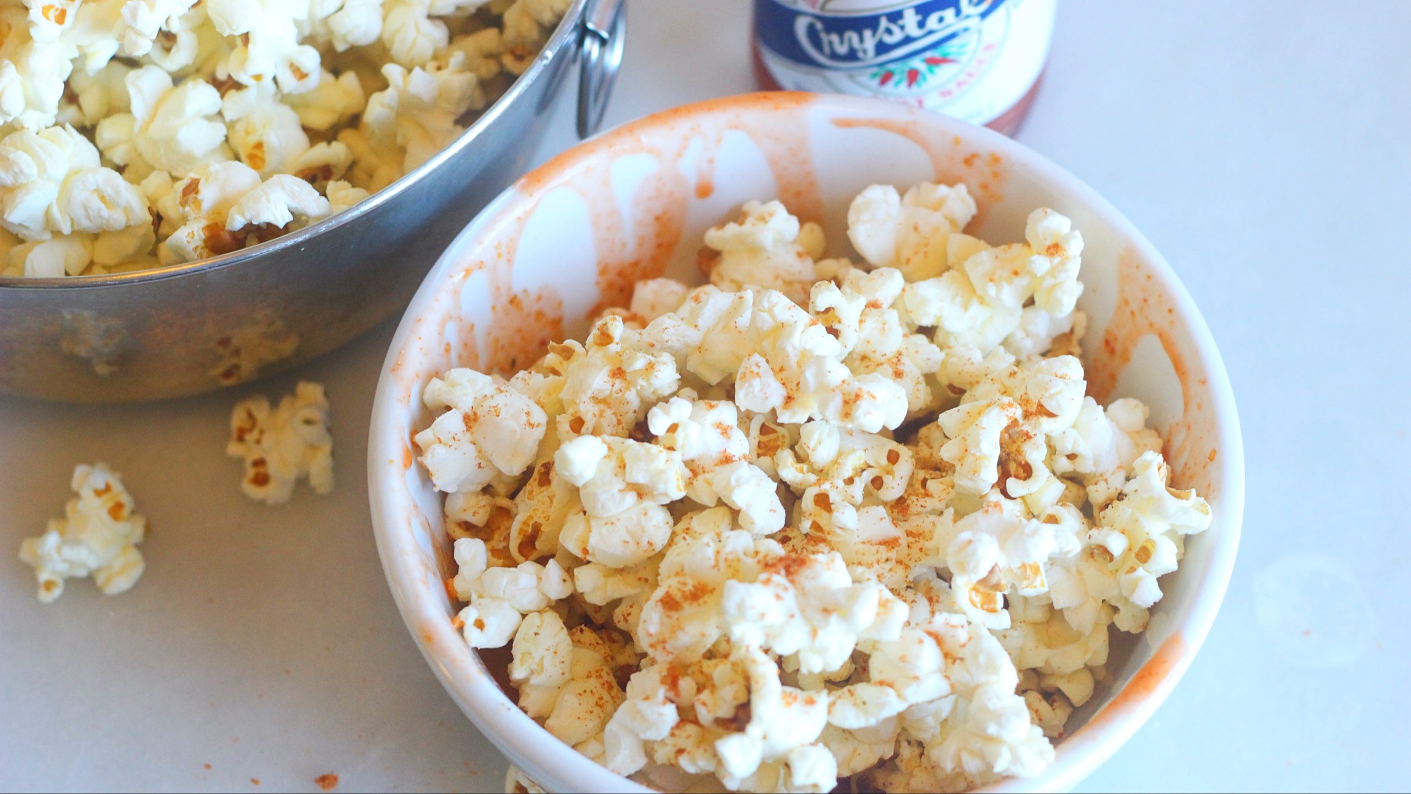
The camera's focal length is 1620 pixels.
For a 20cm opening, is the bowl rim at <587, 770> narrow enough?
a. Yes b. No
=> a. Yes
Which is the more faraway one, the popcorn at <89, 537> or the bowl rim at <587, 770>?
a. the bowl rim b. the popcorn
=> b. the popcorn
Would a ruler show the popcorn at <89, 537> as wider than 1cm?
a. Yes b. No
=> a. Yes
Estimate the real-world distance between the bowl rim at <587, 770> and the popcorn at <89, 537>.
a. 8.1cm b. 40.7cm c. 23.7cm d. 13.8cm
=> d. 13.8cm
